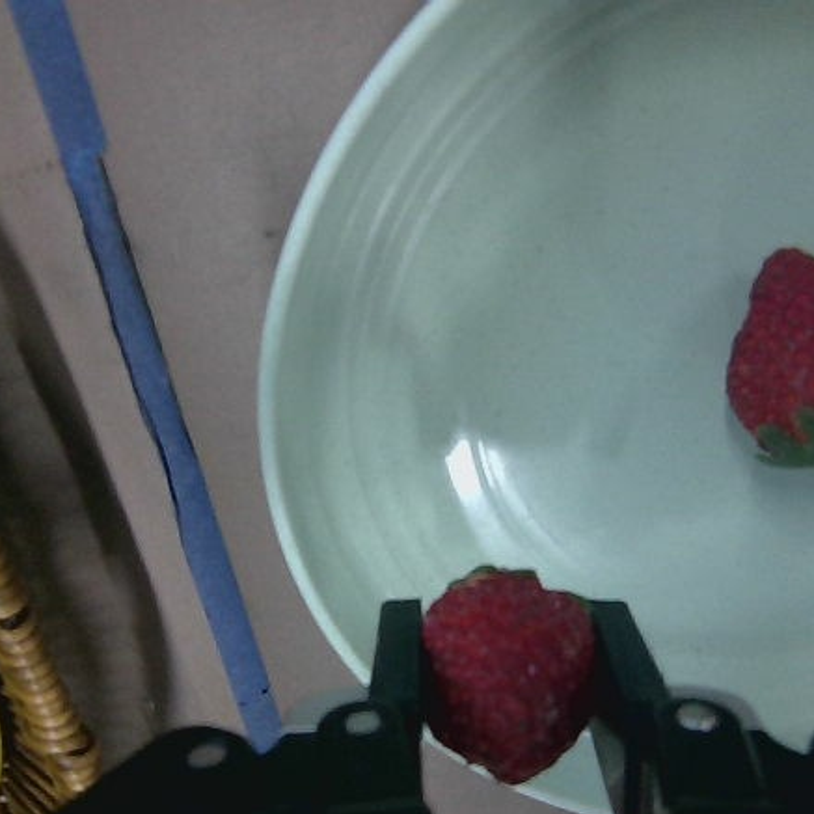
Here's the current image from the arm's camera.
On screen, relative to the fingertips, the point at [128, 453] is higher.
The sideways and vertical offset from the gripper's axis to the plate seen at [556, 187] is 0.01 metres right and 0.08 metres up.
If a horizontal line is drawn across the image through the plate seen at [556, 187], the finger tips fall below it.
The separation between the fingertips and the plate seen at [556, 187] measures 0.09 metres.
